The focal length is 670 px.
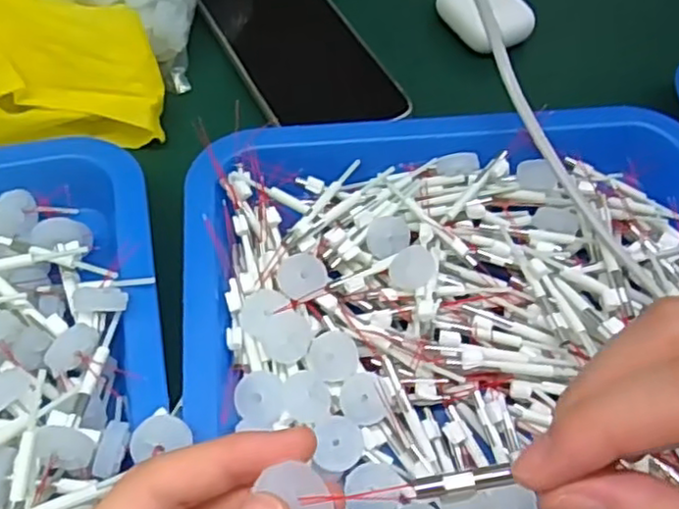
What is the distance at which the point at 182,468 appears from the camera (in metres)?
0.170

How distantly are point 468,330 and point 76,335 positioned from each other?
0.159 meters

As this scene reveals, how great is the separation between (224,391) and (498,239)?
0.143 meters

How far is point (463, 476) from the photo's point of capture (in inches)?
6.18

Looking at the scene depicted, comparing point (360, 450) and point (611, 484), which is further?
point (360, 450)

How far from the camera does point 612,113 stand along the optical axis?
1.161 ft

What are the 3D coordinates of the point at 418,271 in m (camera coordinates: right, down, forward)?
(0.035, 0.007, 0.299)

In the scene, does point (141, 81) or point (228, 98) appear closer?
point (141, 81)

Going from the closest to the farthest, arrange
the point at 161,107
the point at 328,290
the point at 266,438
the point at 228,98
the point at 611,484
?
1. the point at 611,484
2. the point at 266,438
3. the point at 328,290
4. the point at 161,107
5. the point at 228,98

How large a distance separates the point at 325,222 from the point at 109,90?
0.459 feet

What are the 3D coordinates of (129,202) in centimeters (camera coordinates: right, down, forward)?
(-9.7, -2.4, 31.4)

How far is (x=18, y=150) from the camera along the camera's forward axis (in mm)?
331

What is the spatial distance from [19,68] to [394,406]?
26.1 centimetres

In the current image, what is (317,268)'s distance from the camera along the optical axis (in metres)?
0.298

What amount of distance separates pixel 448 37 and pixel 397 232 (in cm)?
17.6

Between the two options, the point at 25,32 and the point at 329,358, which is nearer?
the point at 329,358

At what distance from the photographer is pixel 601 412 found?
0.458ft

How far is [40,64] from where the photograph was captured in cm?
35.5

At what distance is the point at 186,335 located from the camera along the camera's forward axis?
27.7cm

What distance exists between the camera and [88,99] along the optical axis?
0.357m

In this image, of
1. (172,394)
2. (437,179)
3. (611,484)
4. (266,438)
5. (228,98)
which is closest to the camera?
(611,484)

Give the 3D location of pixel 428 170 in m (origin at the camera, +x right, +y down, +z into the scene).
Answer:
(0.044, -0.042, 0.334)

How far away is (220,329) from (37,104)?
7.06 inches
